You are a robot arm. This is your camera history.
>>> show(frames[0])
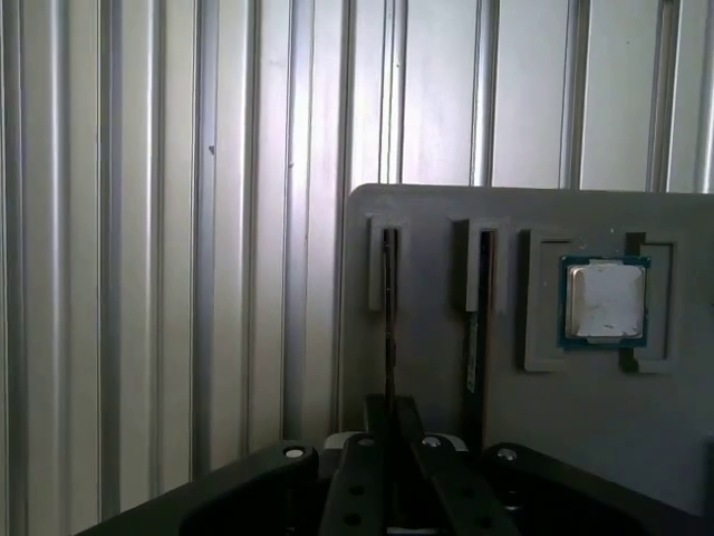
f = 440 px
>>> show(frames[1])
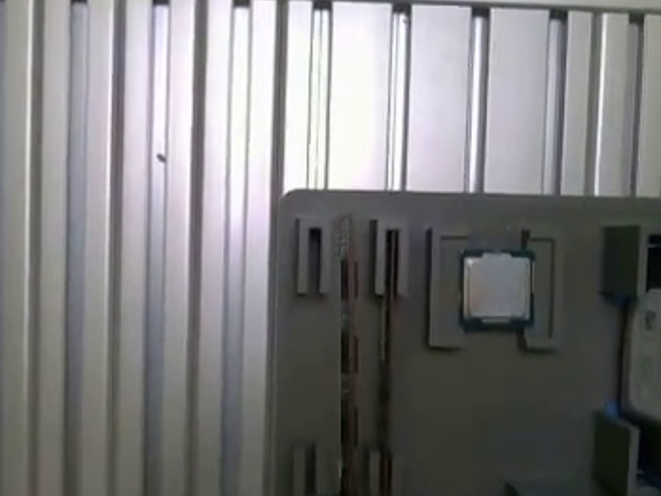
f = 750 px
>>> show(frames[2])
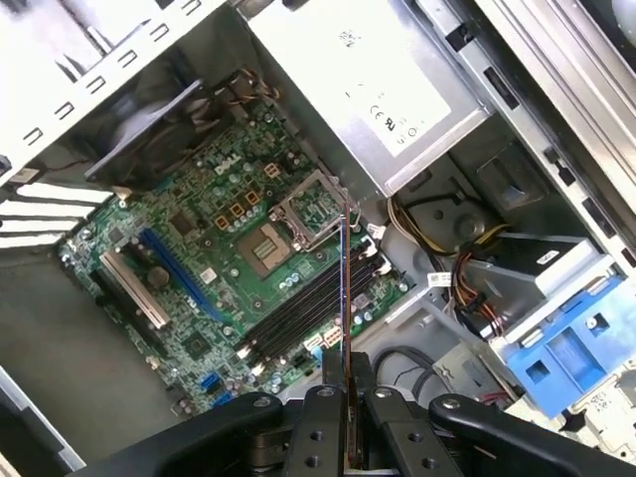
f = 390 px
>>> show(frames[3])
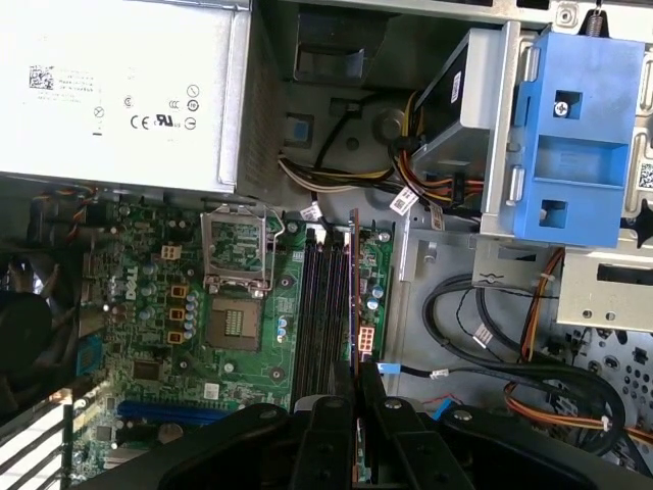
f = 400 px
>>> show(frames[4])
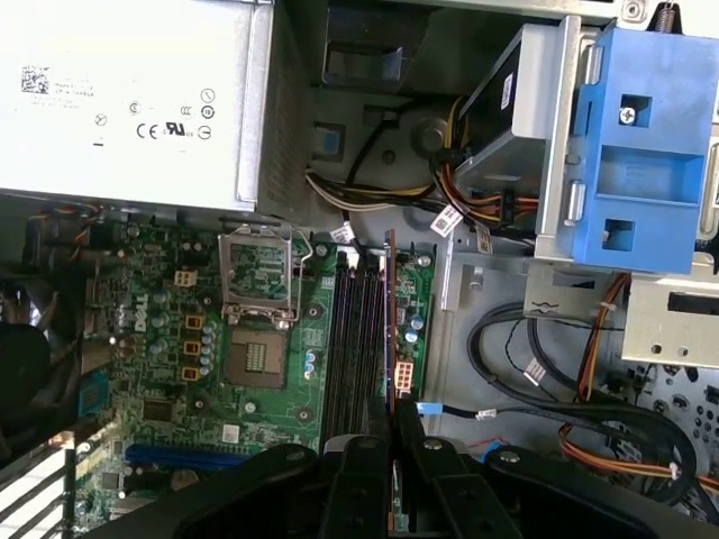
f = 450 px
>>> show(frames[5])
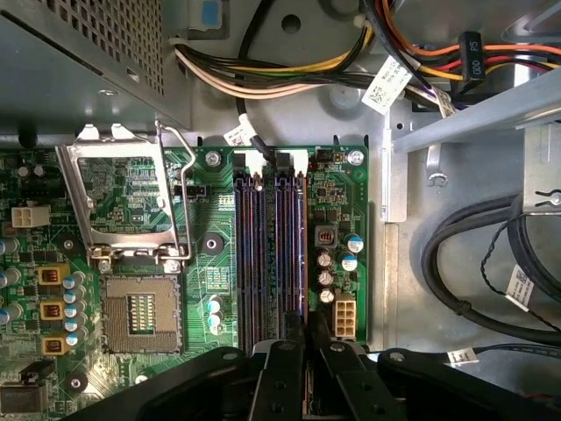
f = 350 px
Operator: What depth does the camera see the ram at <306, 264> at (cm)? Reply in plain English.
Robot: The depth is 16.8 cm.
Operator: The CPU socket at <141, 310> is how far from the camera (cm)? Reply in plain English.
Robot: The camera is 18.1 cm from the CPU socket at <141, 310>.
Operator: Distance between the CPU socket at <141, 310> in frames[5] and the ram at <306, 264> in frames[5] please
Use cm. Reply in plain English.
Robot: Estimated: 9.1 cm.
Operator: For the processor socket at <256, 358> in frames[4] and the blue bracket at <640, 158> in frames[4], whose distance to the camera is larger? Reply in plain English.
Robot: The more distant is the processor socket.
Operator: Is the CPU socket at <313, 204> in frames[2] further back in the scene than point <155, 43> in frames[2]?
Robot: Yep.
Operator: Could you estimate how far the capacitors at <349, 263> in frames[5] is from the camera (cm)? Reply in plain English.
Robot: Approximately 17.1 cm.
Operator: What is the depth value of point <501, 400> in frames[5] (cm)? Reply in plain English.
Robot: Roughly 8.2 cm.
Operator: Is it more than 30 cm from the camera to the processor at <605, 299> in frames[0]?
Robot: Nope.
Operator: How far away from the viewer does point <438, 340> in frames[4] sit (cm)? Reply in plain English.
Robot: About 32.5 cm from the camera.
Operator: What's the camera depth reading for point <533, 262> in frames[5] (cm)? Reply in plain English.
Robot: The depth is 16.1 cm.
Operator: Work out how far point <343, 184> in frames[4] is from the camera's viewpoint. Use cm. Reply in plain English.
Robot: Around 30.4 cm.
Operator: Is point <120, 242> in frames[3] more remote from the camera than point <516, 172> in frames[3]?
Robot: Yep.
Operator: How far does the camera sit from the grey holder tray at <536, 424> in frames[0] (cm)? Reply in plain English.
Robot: The camera is 18.5 cm from the grey holder tray at <536, 424> in frames[0].
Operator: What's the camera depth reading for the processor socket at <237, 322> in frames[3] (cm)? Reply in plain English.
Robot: Looks like 32.1 cm.
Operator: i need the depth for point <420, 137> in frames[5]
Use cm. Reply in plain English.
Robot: Close to 14.3 cm.
